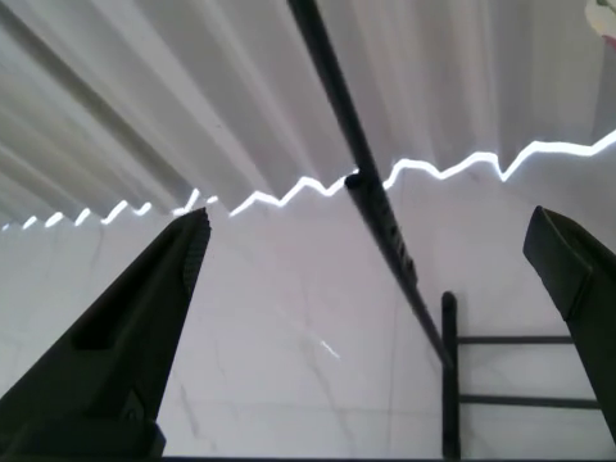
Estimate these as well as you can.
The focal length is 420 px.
How far does the spot at (307, 372) lie from the point of view of this shot (centimeters)? Leave out the unit. 107.3
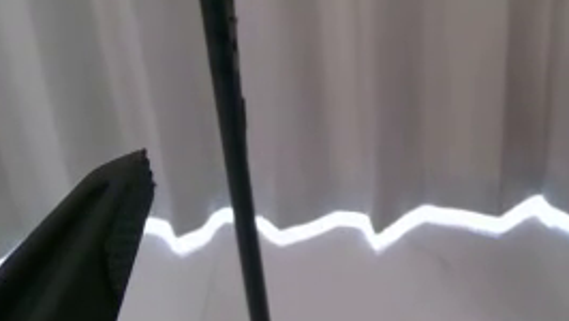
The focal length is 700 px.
How far does the spot at (486, 71) lie from the point of view of this shot (centimeters)? Leave out the unit. 119.6
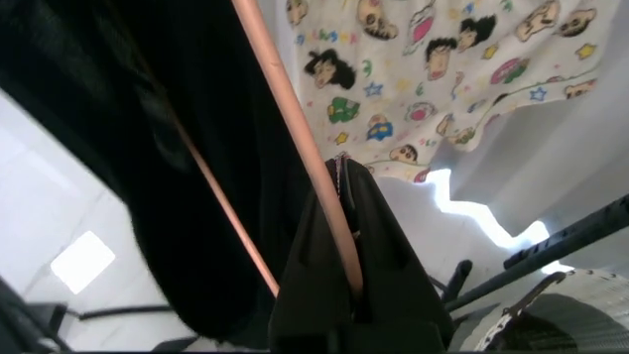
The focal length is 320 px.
How far does the spot at (29, 205) lie from the point of view of this shot (centimeters)? Leave out the unit. 113.8
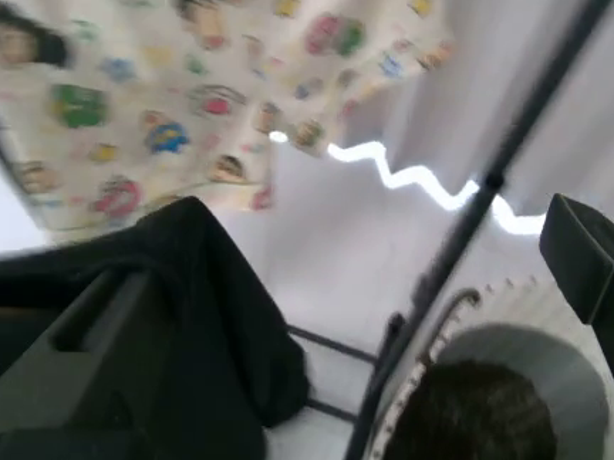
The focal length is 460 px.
How far does the spot at (151, 78) lie from the point of view of this shot (centimeters)? Leave out the unit. 42.2
